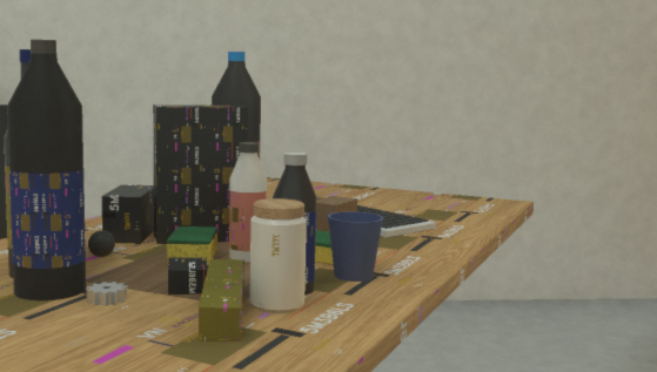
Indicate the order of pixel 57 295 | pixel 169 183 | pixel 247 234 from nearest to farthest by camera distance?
pixel 57 295 → pixel 247 234 → pixel 169 183

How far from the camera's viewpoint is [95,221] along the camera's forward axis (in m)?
1.34

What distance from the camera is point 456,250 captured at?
1.21 metres

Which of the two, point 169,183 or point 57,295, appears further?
point 169,183

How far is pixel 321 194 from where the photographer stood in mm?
1715

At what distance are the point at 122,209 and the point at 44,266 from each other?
1.005ft

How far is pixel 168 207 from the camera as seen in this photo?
1169 millimetres

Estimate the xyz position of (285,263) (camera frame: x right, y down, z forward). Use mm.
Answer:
(-50, 89, 848)

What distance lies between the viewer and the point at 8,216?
94.7 cm

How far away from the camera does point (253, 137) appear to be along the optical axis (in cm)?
129.6

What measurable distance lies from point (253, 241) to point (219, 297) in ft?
0.31

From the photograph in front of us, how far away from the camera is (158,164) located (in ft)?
3.79

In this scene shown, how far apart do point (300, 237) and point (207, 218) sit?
0.37 metres

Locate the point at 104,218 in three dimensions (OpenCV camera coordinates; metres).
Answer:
(-0.359, 0.053, 1.166)

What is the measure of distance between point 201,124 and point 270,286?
0.40 metres

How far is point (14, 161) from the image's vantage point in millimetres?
852
